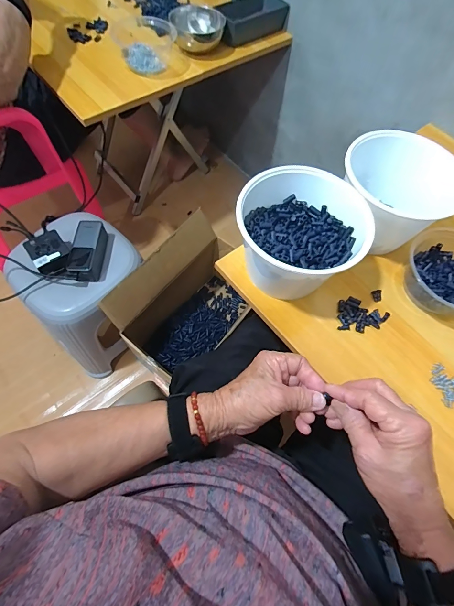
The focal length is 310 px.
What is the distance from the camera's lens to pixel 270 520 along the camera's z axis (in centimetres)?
29.6

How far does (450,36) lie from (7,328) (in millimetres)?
1265

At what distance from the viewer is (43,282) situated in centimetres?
65.1

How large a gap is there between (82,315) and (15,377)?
42.1 cm

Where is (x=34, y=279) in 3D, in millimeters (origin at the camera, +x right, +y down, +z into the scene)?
(-406, -49, 645)

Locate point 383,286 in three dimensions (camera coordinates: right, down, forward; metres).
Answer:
(0.243, -0.026, 0.482)

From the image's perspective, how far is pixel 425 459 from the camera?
270mm

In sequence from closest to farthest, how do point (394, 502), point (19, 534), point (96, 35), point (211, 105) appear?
point (19, 534) → point (394, 502) → point (96, 35) → point (211, 105)

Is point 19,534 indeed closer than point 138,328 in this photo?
Yes

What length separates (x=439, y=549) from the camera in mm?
257

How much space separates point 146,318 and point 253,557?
0.62m

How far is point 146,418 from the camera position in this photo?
0.32 m

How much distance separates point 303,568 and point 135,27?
3.528 feet

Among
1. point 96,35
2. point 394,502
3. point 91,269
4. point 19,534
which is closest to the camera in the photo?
point 19,534

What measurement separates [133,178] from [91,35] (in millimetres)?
508

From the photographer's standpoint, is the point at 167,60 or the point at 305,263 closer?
the point at 305,263

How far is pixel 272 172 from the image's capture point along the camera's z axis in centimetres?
40.9

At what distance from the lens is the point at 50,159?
0.72m

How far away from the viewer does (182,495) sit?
306 mm

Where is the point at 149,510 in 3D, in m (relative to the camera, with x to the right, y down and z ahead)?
(-0.064, 0.171, 0.253)

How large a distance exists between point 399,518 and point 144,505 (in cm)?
22.0

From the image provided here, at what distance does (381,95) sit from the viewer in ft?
2.30

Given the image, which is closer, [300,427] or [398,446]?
[398,446]
